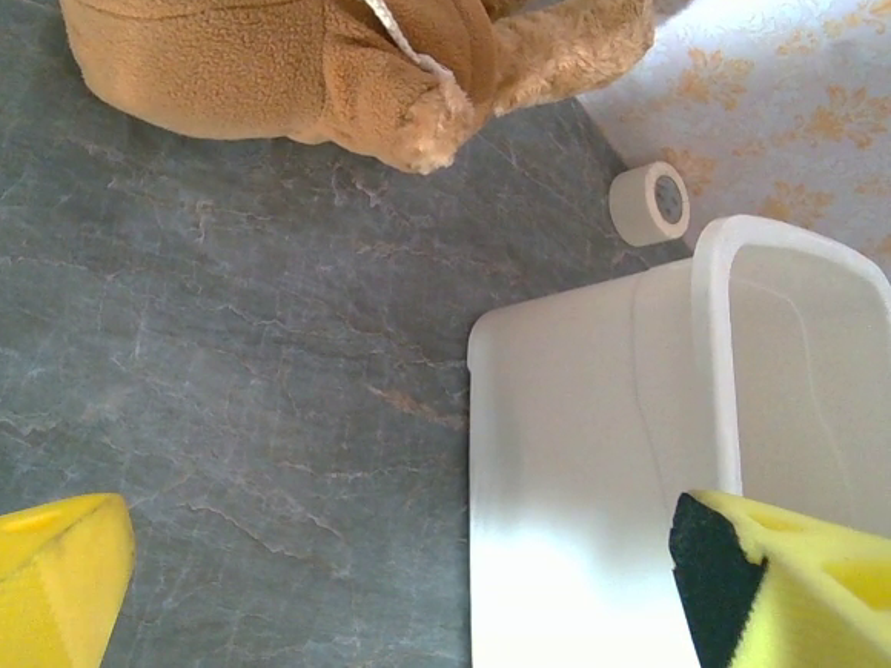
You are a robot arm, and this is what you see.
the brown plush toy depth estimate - 0.26 metres
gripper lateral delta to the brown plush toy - left: 0.04 metres
